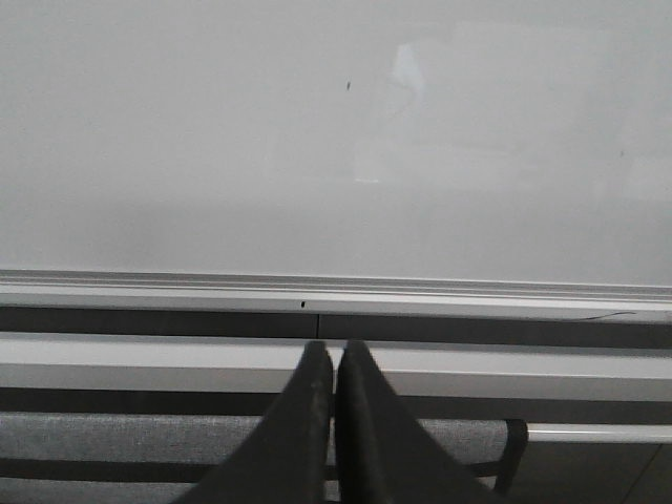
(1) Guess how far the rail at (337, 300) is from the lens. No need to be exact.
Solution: 27 cm.
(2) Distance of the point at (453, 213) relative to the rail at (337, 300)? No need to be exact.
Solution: 8 cm.
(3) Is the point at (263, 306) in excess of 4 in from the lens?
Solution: Yes.
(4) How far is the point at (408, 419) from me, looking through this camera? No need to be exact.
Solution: 8 cm.
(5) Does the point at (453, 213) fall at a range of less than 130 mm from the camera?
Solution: No.
